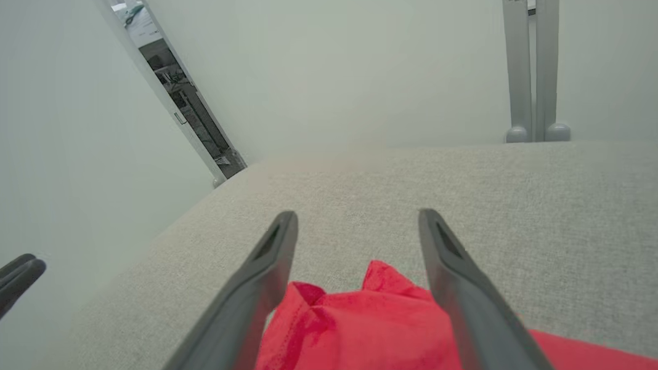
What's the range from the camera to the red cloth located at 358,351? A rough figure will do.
137 millimeters
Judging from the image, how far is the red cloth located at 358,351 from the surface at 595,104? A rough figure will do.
611 millimeters
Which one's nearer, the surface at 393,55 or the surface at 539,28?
the surface at 539,28
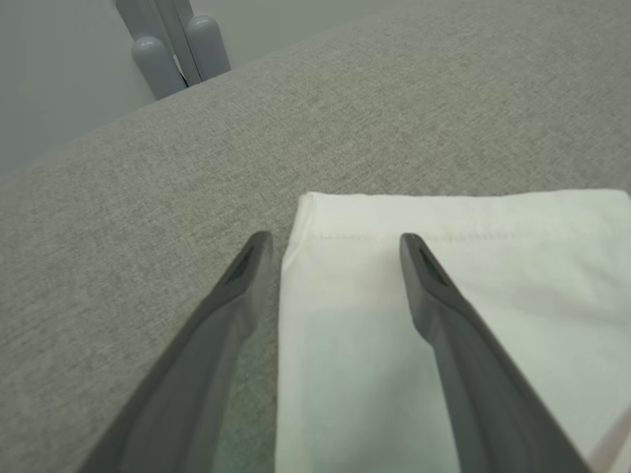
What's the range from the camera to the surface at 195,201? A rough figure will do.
123 millimeters
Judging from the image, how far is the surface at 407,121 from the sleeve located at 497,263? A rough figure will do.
73 millimeters
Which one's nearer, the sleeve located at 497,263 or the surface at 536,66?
the sleeve located at 497,263
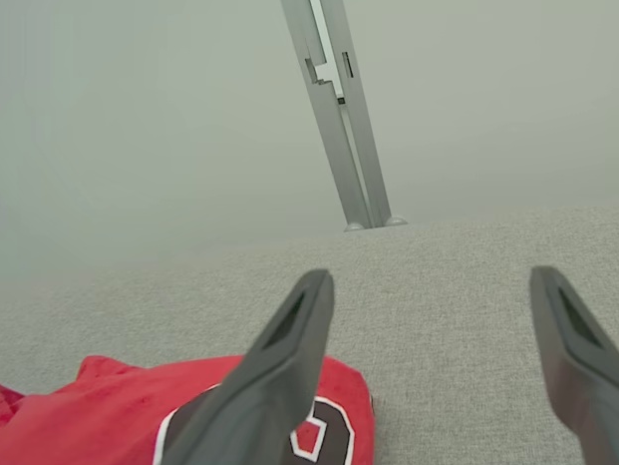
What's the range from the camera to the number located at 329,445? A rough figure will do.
207 millimeters
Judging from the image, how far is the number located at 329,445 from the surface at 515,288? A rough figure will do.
176 millimeters
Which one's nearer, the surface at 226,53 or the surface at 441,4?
the surface at 441,4
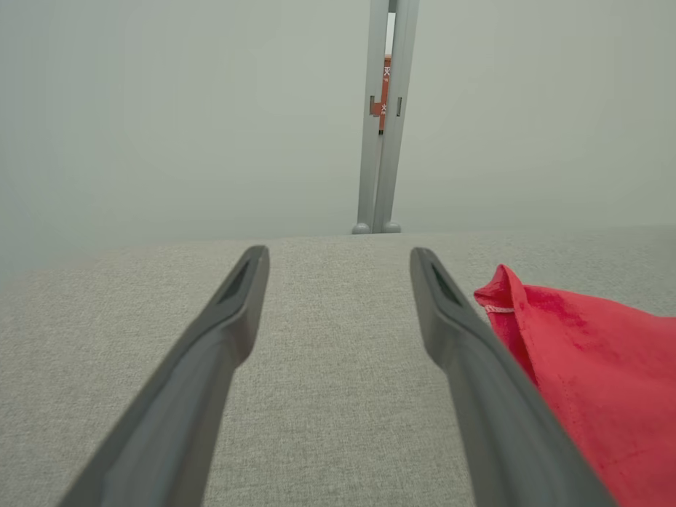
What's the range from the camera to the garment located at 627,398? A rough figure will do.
187 millimeters
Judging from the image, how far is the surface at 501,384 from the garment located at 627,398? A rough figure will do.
178 millimeters
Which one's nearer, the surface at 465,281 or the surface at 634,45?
the surface at 465,281
